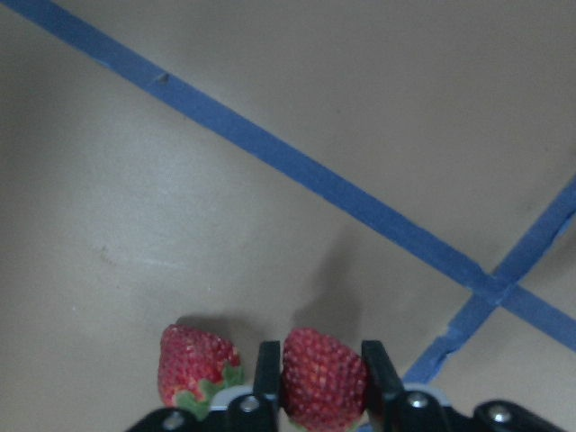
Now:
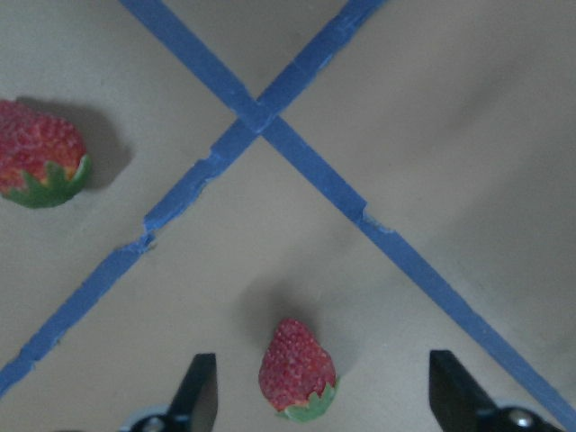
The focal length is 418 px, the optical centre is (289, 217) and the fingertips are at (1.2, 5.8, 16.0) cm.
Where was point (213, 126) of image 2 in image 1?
[450, 305]
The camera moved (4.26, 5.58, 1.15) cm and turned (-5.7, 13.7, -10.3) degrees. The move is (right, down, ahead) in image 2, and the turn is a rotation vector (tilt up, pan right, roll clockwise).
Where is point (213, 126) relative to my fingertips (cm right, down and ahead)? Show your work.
Same point in image 1: (450, 305)
Lens distortion: small
With the camera's turn undone = (450, 305) rotated by (5.7, -13.7, 10.3) degrees = (329, 275)
Disparity in y = 275 - 126 = 149 px
Pixels from centre = 275 - 217 = 58 px
Depth = (focal length × move down - pixels from centre × move ahead) / disparity = (418 × 5.58 - 58 × 1.15) / 149 = (2332.44 - 66.7) / 149 = 2265.74 / 149 = 15.2 cm
Right of the camera = (x - centre x) × depth / focal length = (213 - 289) × 15.2 / 418 = -2.8 cm
Down from the camera = (y - centre y) × depth / focal length = (126 - 217) × 15.2 / 418 = -3.3 cm
Offset = (right, down, depth) - fingertips = (-2.8, -3.3, 15.2) - (1.2, 5.8, 16.0) = (-4.0, -9.1, -0.8) cm
Is that point where the fingertips would close? no
